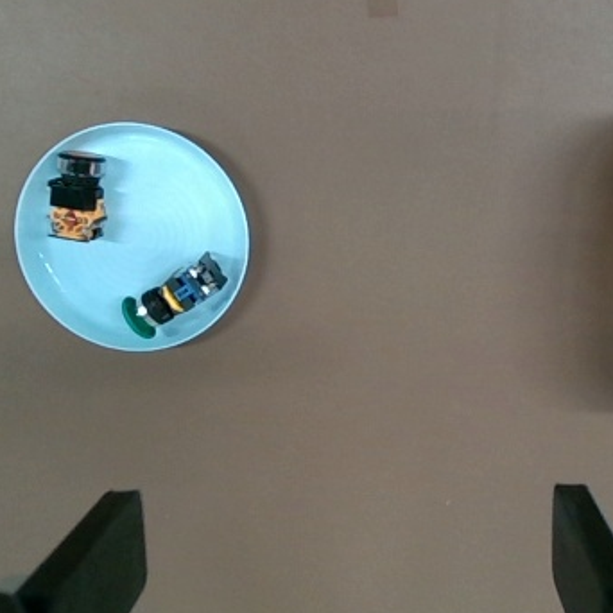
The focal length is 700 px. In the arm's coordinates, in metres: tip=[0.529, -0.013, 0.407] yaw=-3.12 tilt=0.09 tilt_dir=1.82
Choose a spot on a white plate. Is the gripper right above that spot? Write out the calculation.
White plate: pixel (172, 205)
Where the gripper would land: (373, 227)
Offset right in the image ≈ -0.163 m
Offset up in the image ≈ 0.023 m
Image right, in the arm's axes = (cos(yaw), sin(yaw)) = (cos(-3.12), sin(-3.12)) = (-1.000, -0.022)
Image up, in the arm's axes = (-sin(yaw), cos(yaw)) = (0.022, -1.000)
Move = offset right × image right + offset up × image up = -0.163 × (-1.000, -0.022) + 0.023 × (0.022, -1.000) = (0.164, -0.019) m
New position = tip + move = (0.529, -0.013) + (0.164, -0.019) = (0.693, -0.032) m
Length of the move = √(0.164² + (-0.019)²) = 0.165 m
Lined up (within 0.02 m)? 0.165 ≥ 0.02, so no
